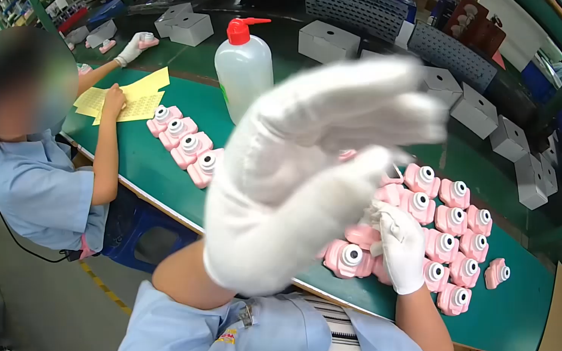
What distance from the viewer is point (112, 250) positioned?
2.054ft

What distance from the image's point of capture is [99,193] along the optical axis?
0.372m

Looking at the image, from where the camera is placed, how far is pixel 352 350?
0.187m

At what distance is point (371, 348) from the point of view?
18.1 centimetres

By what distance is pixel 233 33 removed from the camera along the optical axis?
29.7 cm

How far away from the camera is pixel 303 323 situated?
0.222 meters

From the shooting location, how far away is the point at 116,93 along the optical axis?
49.0cm

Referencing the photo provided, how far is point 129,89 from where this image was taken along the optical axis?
1.787 ft

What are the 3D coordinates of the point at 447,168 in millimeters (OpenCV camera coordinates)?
(399, -28, 456)

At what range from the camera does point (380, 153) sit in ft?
0.209
